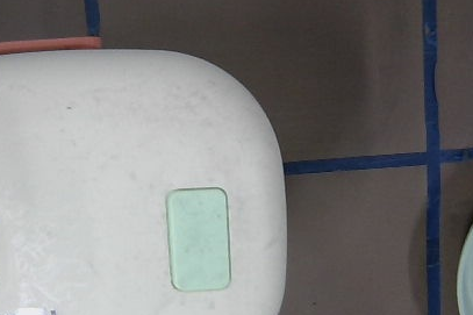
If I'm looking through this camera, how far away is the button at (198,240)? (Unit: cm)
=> The range from the camera to the button at (198,240) is 22.6 cm.
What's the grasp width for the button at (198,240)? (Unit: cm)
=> A gripper closing on the button at (198,240) needs an opening of about 2.5 cm.
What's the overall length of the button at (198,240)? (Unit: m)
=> The length of the button at (198,240) is about 0.044 m.
